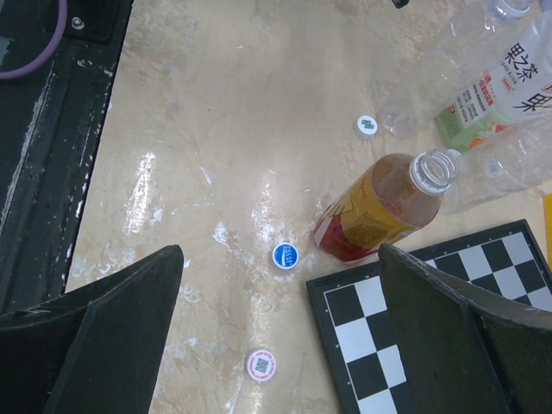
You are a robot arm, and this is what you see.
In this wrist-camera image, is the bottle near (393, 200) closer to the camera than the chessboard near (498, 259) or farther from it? Closer.
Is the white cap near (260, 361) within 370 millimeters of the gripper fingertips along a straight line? Yes.
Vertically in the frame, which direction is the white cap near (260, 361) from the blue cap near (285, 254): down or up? Down.
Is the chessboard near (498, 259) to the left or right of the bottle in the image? Right.
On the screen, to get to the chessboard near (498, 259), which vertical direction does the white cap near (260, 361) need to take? Up.
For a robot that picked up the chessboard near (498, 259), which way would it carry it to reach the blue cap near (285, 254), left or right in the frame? Left.
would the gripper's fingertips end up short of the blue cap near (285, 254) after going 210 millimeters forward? No.
